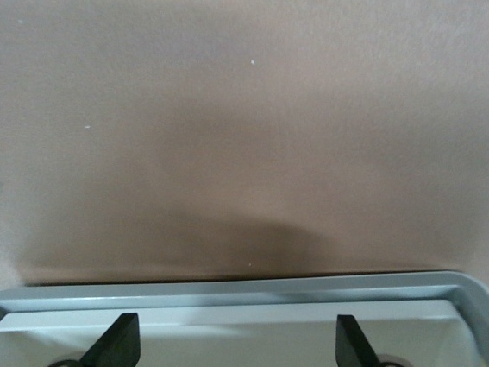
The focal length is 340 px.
How far is it, along the gripper's heading, from the fingertips to the drawer at 239,289, in cm? No need to be exact. Leave out the unit.
=> 2
Which way, up or down in its own camera frame, should the end effector shift to point directly at the drawer at 239,289?
=> up
